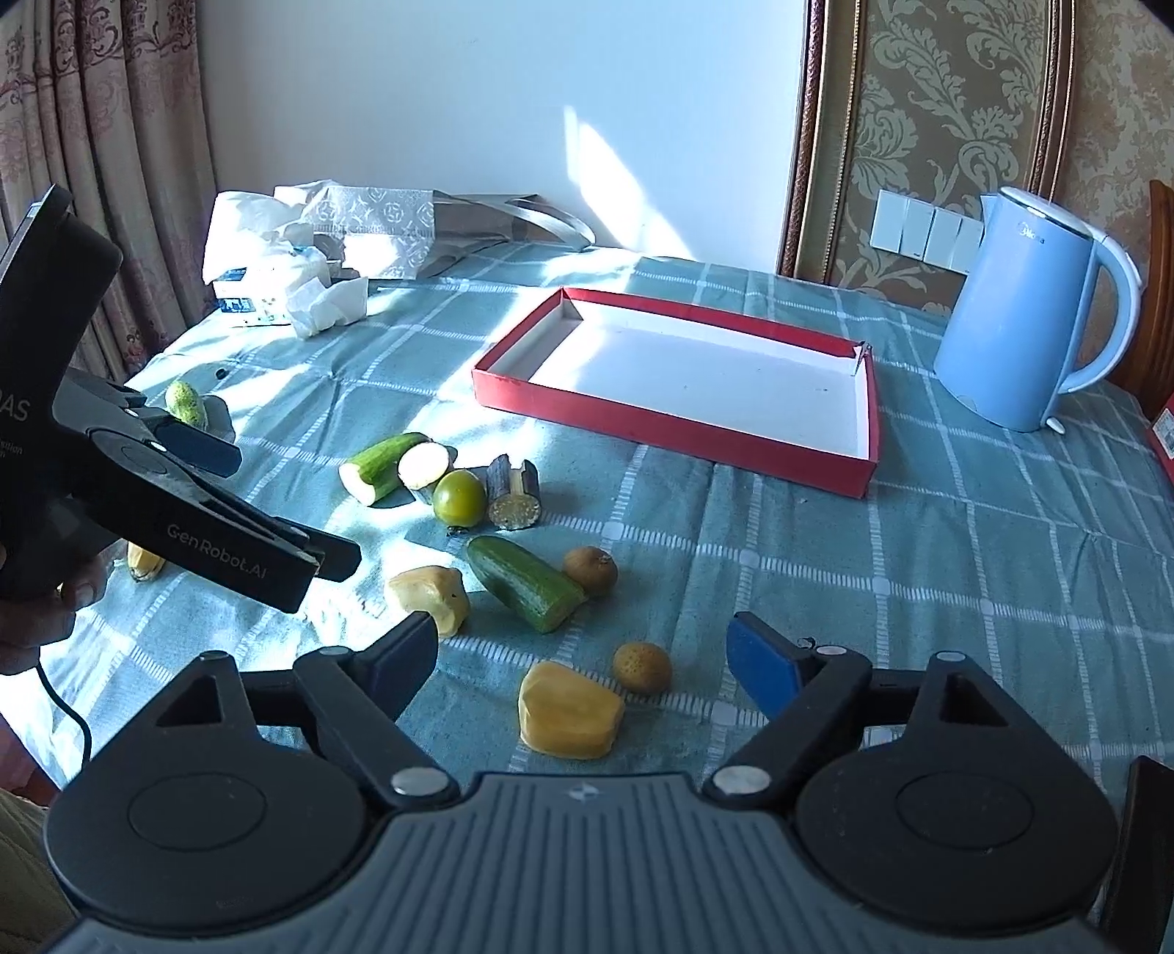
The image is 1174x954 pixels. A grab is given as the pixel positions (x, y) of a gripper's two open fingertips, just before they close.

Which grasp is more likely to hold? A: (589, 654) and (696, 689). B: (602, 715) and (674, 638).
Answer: A

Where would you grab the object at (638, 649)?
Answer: [[591, 667], [689, 685]]

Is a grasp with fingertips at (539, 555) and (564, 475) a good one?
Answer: No

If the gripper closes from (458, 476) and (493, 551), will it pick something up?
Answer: No

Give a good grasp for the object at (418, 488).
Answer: [[462, 462], [492, 534]]

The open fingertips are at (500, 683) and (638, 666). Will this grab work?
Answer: No

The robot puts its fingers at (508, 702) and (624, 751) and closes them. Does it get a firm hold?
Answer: Yes

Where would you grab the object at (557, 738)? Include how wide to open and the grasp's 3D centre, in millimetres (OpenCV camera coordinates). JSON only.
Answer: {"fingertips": [[499, 725], [644, 717]], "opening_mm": 70, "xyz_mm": [-5, 112, 248]}

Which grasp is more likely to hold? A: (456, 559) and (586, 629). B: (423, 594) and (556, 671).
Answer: A

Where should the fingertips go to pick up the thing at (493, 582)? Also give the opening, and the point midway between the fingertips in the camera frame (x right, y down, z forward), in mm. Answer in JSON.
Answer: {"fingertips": [[516, 535], [551, 659]], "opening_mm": 88, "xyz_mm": [-28, 58, 302]}

